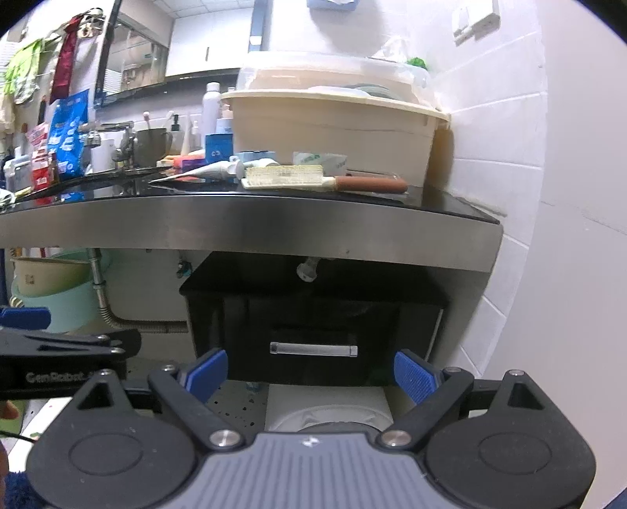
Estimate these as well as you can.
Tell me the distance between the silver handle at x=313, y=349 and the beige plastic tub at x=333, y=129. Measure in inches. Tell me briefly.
roughly 15.2 inches

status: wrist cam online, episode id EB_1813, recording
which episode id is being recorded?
The episode id is EB_1813.

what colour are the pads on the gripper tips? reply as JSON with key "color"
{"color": "blue"}

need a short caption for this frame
Gripper facing a cluttered bathroom counter

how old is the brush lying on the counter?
Can't tell the brush's age from a photo.

